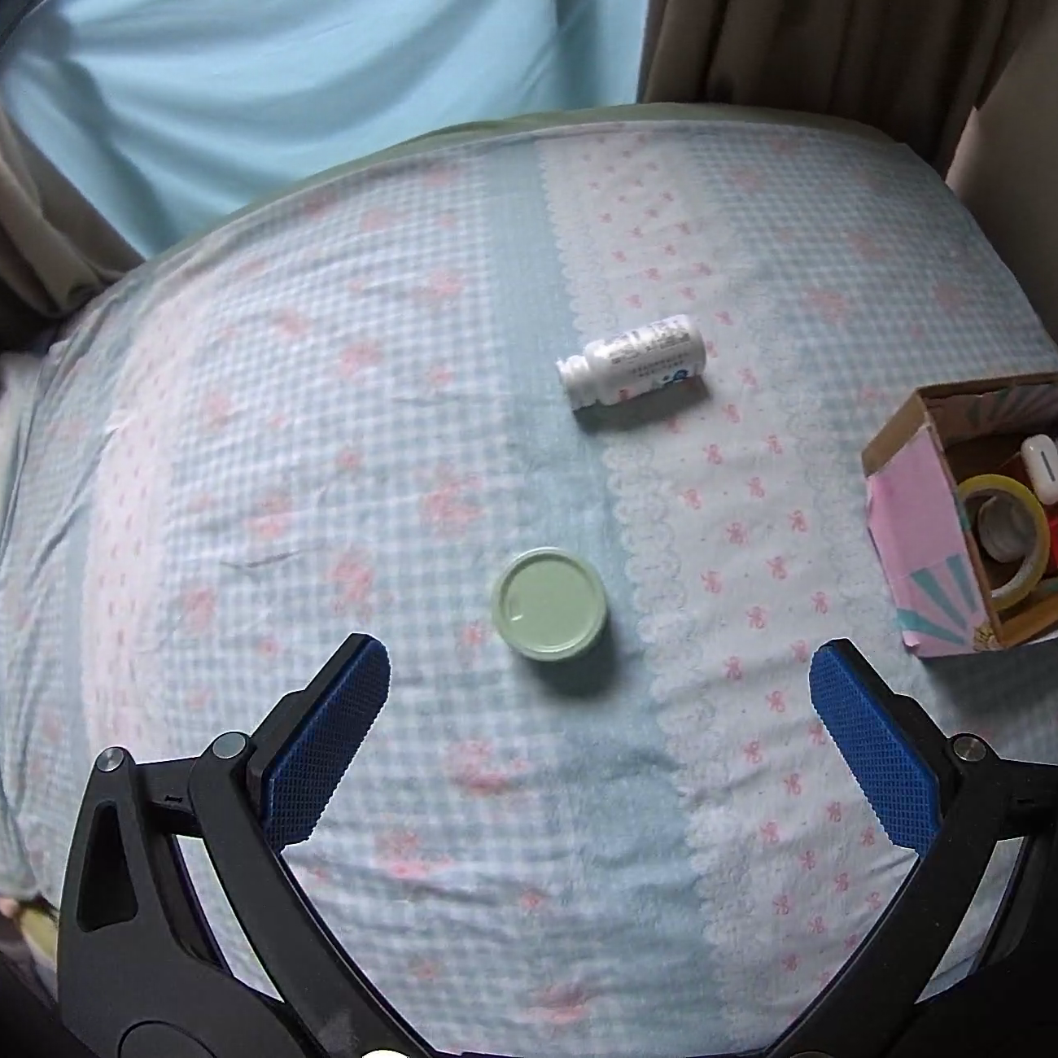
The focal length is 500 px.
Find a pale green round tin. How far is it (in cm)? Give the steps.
Location: (549, 601)
Endpoints: (492, 604), (606, 604)
Span in pixels = 606 - 492 = 114 px
Physical span: about 6.8 cm
Distance from the camera = focal length * physical span / span in pixels = 500 * 6.8 / 114 = 29.8 cm
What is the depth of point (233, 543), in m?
0.339
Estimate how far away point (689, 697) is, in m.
0.303
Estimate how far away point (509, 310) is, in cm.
40.8
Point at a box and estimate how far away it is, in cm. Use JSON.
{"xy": [956, 431], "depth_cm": 32.1}
